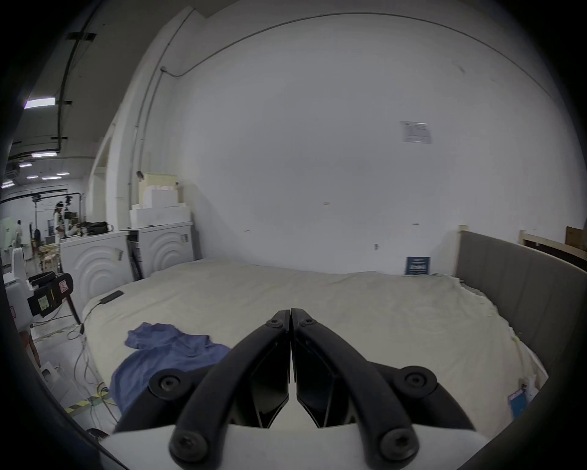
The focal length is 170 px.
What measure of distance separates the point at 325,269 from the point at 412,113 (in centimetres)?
130.3

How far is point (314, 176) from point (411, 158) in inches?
26.92

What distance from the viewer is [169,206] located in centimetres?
127.8

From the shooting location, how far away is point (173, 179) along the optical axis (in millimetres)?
1420

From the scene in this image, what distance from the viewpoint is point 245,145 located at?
1.292 meters

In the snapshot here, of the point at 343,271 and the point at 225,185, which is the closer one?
the point at 343,271

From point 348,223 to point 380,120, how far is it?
0.772 metres

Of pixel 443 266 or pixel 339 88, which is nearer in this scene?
pixel 443 266

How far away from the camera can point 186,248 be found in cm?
141.8

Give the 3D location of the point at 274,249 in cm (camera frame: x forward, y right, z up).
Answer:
(132.4, -15.2, -11.1)

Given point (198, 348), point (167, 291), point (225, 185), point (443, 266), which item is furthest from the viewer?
point (225, 185)

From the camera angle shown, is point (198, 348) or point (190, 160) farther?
point (190, 160)

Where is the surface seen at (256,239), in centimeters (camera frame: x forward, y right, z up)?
(136.7, -29.8, -3.5)

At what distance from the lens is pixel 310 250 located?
122.3cm

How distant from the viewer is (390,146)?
93.5 centimetres

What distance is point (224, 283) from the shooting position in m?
0.929

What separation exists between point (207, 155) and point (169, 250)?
0.960 metres

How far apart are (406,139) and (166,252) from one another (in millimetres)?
2003

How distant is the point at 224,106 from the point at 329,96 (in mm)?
1021

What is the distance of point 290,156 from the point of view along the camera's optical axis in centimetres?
118.1

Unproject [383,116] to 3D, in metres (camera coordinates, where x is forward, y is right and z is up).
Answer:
(0.911, 0.618, 0.817)

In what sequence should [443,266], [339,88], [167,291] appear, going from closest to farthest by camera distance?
1. [167,291]
2. [443,266]
3. [339,88]

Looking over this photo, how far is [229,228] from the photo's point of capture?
1.449 meters
